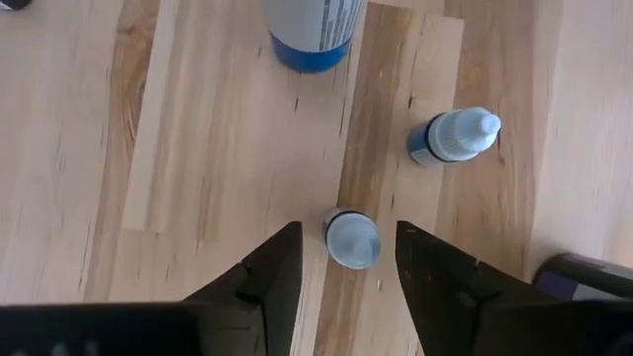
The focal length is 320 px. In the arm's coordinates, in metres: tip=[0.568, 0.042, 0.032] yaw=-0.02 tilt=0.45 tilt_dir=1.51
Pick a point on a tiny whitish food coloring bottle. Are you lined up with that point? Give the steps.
Tiny whitish food coloring bottle: at (456, 136)
Spot straight below the gripper: (352, 232)
Offset right in the image ≈ 0.031 m
Offset up in the image ≈ 0.031 m
Image right, in the arm's axes = (cos(yaw), sin(yaw)) = (cos(-0.02), sin(-0.02)) = (1.000, -0.020)
Image up, in the arm's axes = (-sin(yaw), cos(yaw)) = (0.020, 1.000)
Move = offset right · image right + offset up · image up = 0.031 · (1.000, -0.020) + 0.031 · (0.020, 1.000) = (0.032, 0.030) m
New position = tip + move = (0.568, 0.042) + (0.032, 0.030) = (0.600, 0.072) m
Length of the move = √(0.032² + 0.030²) = 0.044 m
Lined up (within 0.02 m)? 0.044 ≥ 0.02, so no
